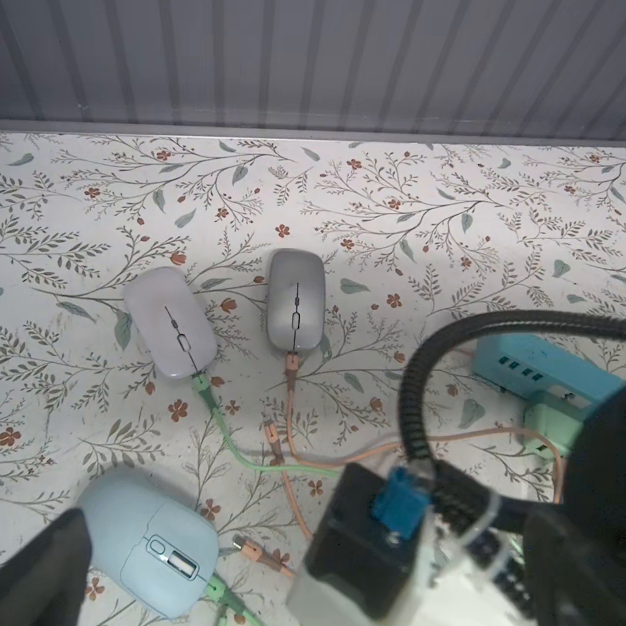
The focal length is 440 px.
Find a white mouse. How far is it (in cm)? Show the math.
Pixel: (162, 305)
Opposite edges: (145, 273), (197, 372)
Size in the image = √((197 - 145)² + (372 - 273)²) = 112 px
Actual size ≈ 10.4 cm
Distance = focal length × actual size / size in the image = 440 × 10.4 / 112 = 40.9 cm
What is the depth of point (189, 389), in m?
0.381
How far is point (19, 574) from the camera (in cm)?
7.5
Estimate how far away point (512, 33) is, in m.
0.546
